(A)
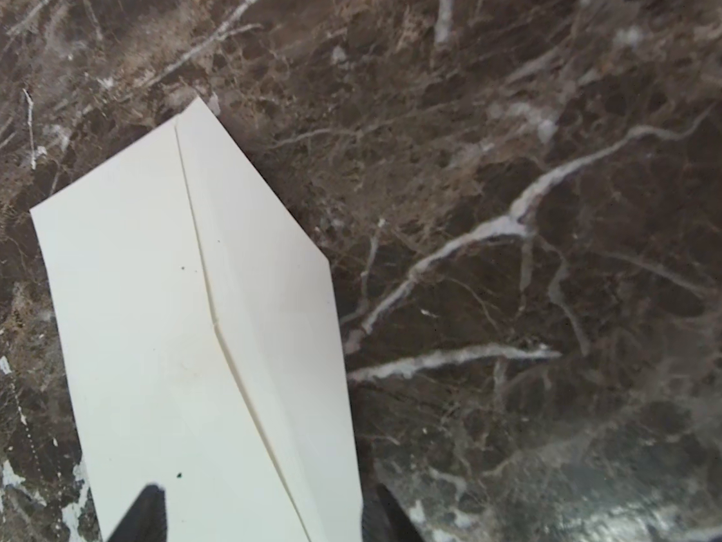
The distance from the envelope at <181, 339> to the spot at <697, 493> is 195 millimeters.
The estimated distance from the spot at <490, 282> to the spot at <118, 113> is 209 millimeters.
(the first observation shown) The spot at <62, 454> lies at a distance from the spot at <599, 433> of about 243 millimeters.
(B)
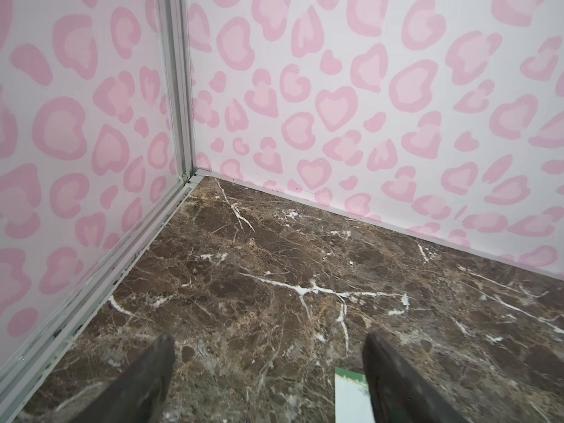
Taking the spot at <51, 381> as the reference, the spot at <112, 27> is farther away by 66 millimeters.
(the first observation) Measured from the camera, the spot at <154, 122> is 216 millimeters away.
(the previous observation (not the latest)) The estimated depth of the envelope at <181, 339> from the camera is 200 millimeters.
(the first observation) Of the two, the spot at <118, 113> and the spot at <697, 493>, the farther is the spot at <118, 113>.
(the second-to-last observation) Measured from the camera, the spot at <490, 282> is 186 millimeters away.
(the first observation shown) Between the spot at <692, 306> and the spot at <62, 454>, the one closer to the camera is the spot at <692, 306>.
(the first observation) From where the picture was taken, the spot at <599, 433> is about 178 millimeters away.
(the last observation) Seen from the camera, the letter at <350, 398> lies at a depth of 287 millimeters.
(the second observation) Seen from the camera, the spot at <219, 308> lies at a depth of 328 millimeters.
